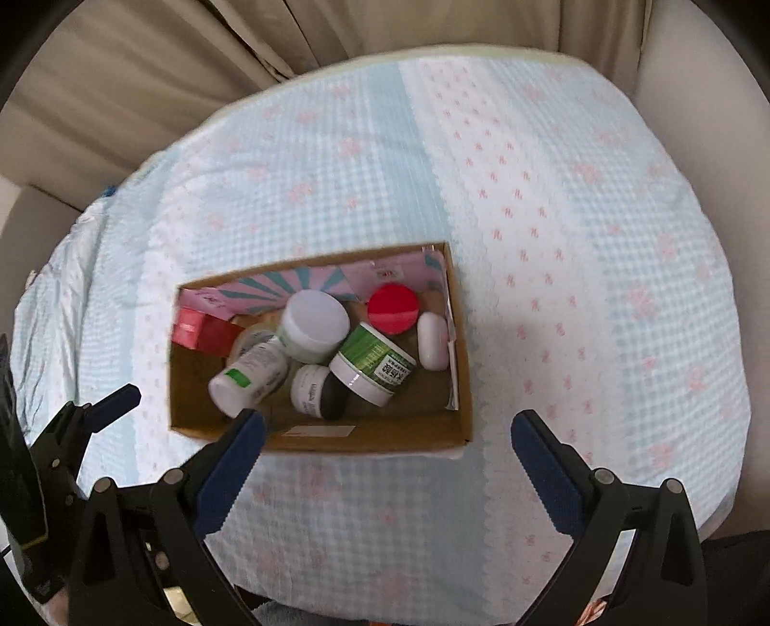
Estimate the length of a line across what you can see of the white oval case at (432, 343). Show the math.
True size ≈ 5.5 cm
Edges: (431, 312), (434, 371)
Size in pixels = √((434 − 431)² + (371 − 312)²) = 59 px
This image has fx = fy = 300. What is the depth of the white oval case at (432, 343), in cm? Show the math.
Distance = focal length × true size ÷ size in pixels = 300 × 5.5 ÷ 59 = 28.0 cm
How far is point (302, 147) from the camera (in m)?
0.40
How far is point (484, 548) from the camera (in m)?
0.23
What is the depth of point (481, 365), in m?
0.28
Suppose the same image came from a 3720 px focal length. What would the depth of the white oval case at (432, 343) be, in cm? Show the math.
Distance = focal length × true size ÷ size in pixels = 3720 × 5.5 ÷ 59 = 346.8 cm
